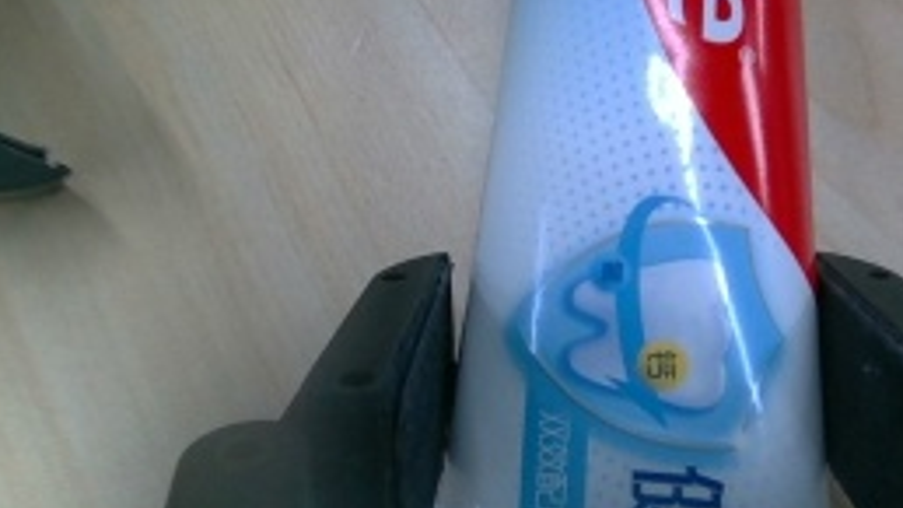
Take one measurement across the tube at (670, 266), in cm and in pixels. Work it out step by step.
Actual span ≈ 3.8 cm
Opposite edges: (474, 266), (813, 266)
Span in pixels = 813 - 474 = 339 px
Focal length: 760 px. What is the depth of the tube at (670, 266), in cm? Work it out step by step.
Depth = focal length × actual span / span in pixels = 760 × 3.8 / 339 = 8.5 cm
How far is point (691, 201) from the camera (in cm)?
8.1
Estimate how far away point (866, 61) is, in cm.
12.3
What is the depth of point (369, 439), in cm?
6.7
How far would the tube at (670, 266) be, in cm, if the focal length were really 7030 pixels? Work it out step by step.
Depth = focal length × actual span / span in pixels = 7030 × 3.8 / 339 = 78.8 cm
